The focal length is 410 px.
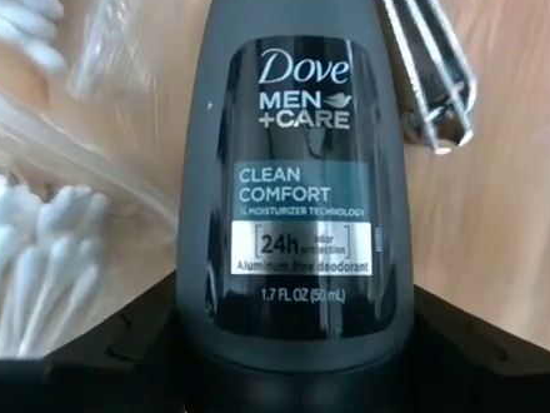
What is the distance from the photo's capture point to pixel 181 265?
0.074 metres

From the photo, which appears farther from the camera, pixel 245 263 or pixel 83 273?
pixel 83 273

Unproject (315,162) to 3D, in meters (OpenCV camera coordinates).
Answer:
(0.006, -0.007, 0.066)

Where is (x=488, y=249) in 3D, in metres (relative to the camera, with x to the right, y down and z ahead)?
(0.057, 0.012, 0.113)

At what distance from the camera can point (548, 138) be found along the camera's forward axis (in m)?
0.106

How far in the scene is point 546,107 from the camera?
10.4cm

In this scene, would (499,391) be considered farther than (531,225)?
No

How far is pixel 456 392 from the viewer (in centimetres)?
6.6

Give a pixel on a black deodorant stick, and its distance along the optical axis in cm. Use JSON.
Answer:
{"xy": [294, 197], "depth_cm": 6.5}

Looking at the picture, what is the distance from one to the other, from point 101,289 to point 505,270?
0.106 meters

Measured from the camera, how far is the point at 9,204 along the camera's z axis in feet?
0.262

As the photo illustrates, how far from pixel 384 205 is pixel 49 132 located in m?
0.078

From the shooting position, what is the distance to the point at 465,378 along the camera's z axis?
2.50 inches

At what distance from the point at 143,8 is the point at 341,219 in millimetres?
67

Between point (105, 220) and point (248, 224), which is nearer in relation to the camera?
point (248, 224)

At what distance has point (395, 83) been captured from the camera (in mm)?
89

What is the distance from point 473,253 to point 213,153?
0.080m

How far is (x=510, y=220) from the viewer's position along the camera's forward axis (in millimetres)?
111
